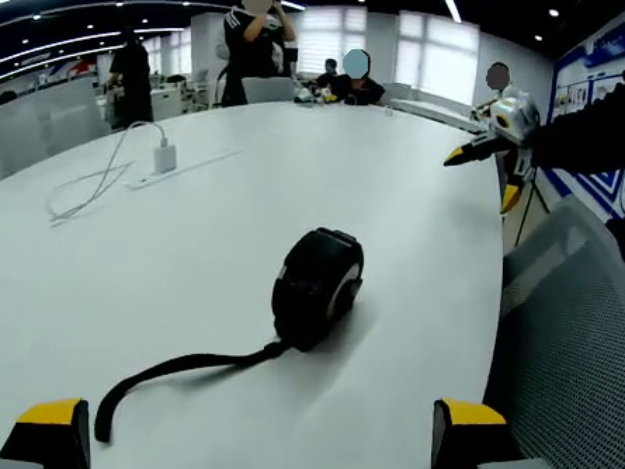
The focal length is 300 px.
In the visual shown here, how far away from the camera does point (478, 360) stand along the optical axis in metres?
0.244

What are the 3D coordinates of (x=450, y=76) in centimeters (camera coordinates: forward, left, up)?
(448.4, -258.7, 291.8)

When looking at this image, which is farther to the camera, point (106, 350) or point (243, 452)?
point (106, 350)

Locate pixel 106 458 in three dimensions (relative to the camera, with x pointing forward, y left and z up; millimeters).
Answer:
(120, 135, -149)

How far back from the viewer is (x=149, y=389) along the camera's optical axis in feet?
0.579

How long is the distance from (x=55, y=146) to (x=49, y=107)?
0.534ft

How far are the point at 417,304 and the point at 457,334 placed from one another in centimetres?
5.6

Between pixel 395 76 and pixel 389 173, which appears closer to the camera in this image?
pixel 389 173

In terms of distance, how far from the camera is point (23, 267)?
26.0 cm

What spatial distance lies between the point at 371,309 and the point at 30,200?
702 millimetres

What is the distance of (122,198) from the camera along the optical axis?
0.438 meters

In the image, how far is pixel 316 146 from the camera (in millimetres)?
768

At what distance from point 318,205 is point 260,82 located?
135.0 centimetres

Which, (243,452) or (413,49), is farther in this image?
(413,49)

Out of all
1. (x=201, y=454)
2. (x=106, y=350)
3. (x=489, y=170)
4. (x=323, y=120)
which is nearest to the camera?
(x=201, y=454)

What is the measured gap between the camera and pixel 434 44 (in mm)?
4340

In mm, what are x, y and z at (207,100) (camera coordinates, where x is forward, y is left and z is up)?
(5001, 1894, 2602)

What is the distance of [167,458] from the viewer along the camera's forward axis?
136 millimetres

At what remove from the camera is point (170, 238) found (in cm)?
35.2

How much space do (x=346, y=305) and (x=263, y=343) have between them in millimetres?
78

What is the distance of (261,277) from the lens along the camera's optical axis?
12.15 inches

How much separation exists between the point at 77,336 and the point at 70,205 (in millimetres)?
339

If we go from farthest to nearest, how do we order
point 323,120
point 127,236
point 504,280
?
point 323,120 → point 504,280 → point 127,236
